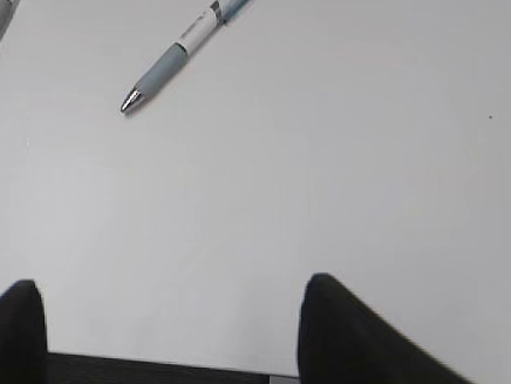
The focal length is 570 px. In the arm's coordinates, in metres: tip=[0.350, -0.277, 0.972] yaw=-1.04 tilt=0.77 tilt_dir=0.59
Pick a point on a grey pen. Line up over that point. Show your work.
Grey pen: at (0, 9)
Spot straight below the gripper: (189, 371)
Error right in the image ≈ -0.112 m
Error up in the image ≈ 0.218 m
Image right, in the arm's axes = (cos(yaw), sin(yaw)) = (cos(-1.04), sin(-1.04)) = (0.506, -0.862)
Image up, in the arm's axes = (-sin(yaw), cos(yaw)) = (0.862, 0.506)
Move = error right × image right + error up × image up = -0.112 × (0.506, -0.862) + 0.218 × (0.862, 0.506) = (0.131, 0.207) m
New position = tip + move = (0.350, -0.277) + (0.131, 0.207) = (0.481, -0.070) m
Distance to move = √(0.131² + 0.207²) = 0.245 m
Lined up before the move (within 0.02 m)? 0.245 ≥ 0.02, so no
